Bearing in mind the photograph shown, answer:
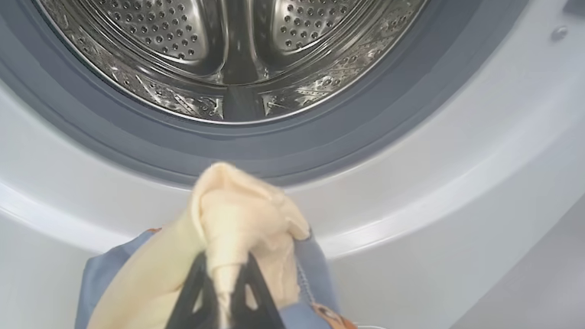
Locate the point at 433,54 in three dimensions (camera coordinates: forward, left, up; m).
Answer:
(0.263, -0.088, 0.068)

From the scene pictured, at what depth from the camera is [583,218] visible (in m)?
0.974

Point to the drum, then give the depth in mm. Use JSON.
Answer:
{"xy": [235, 3], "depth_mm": 544}

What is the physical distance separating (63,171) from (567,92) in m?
0.350

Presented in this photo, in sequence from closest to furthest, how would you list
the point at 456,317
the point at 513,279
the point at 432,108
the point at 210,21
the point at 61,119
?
the point at 61,119 < the point at 432,108 < the point at 456,317 < the point at 210,21 < the point at 513,279

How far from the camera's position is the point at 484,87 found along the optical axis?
0.911ft

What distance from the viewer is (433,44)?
0.265m

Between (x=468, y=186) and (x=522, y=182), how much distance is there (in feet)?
0.126

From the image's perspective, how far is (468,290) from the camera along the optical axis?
39.4 cm

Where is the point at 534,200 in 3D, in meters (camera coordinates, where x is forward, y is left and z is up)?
(0.322, -0.191, -0.031)

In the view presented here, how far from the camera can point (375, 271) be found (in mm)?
351

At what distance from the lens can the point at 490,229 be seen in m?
0.336

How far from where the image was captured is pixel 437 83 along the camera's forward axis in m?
0.267

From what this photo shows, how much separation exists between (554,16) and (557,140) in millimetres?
84

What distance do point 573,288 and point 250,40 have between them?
757 millimetres

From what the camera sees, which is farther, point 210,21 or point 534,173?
point 210,21

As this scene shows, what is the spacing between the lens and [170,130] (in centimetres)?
28.8

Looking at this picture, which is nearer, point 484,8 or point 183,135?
point 484,8
